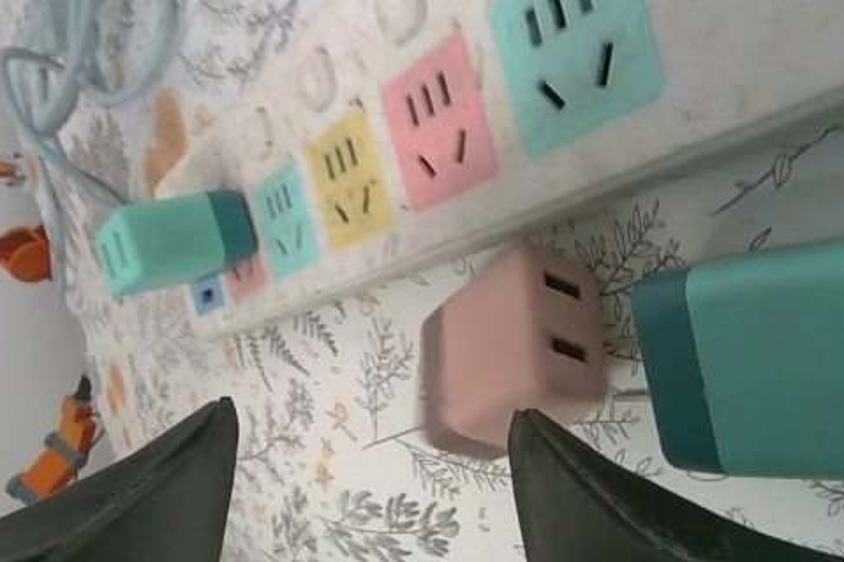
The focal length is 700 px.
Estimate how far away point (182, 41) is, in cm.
33.7
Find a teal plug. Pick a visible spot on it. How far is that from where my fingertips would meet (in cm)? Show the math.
Where the fingertips would meet: at (372, 424), depth ≈ 14.9 cm
Teal plug: at (793, 356), depth ≈ 11.6 cm
Forward = object depth − fingertip depth = 11.6 − 14.9 = -3.3 cm
Right of the fingertips ≈ 7.1 cm
Down from the fingertips ≈ -1.6 cm
Straight-line distance = √(forward² + right² + down²) = √((-3.3)² + 7.1² + (-1.6)²) = 8.0 cm
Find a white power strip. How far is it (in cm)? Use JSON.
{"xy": [626, 66], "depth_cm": 12.4}
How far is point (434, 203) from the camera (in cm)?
17.3
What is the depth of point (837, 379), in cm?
11.1
